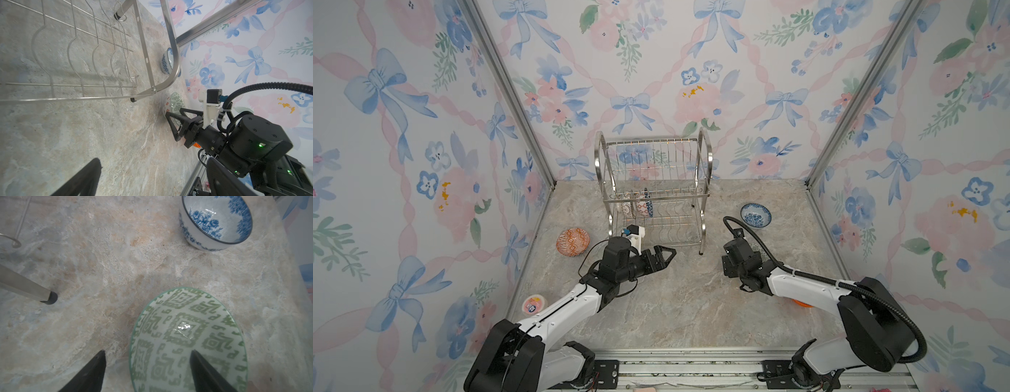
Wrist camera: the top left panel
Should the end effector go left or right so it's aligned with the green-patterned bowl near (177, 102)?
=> right
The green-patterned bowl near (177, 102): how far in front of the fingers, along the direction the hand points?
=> ~12.9 inches
